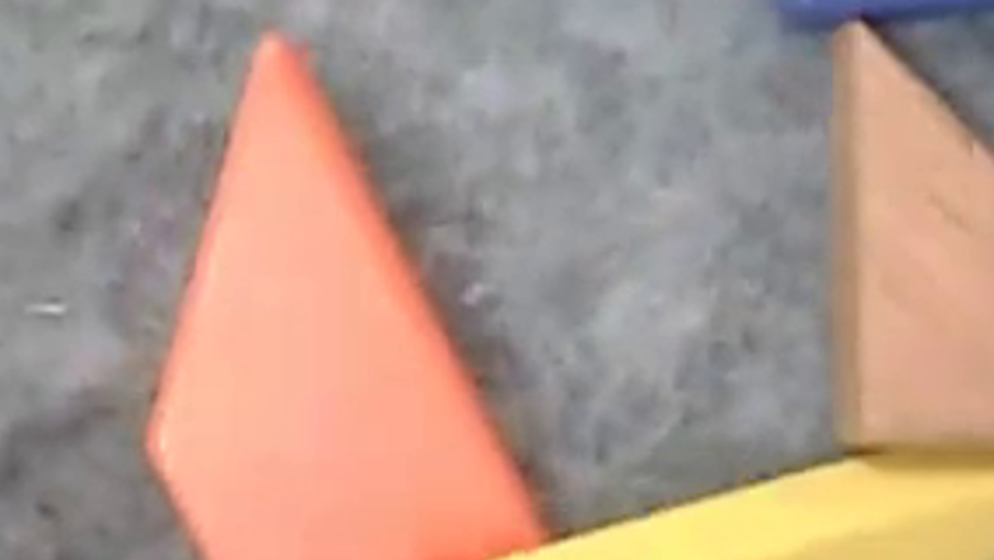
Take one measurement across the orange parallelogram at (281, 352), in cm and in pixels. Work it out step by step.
Real size: about 2.6 cm
Edge pixels: (149, 422), (419, 281)
Size in pixels = sqrt((419 - 149)^2 + (422 - 281)^2) = 305 px
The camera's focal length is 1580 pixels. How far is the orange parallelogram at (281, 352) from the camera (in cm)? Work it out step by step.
Distance = focal length * real size / size in pixels = 1580 * 2.6 / 305 = 13.5 cm
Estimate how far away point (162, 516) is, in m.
0.14
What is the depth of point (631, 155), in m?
0.14
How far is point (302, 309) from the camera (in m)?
0.13
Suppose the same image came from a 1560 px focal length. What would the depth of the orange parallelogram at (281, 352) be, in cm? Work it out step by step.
Distance = focal length * real size / size in pixels = 1560 * 2.6 / 305 = 13.3 cm
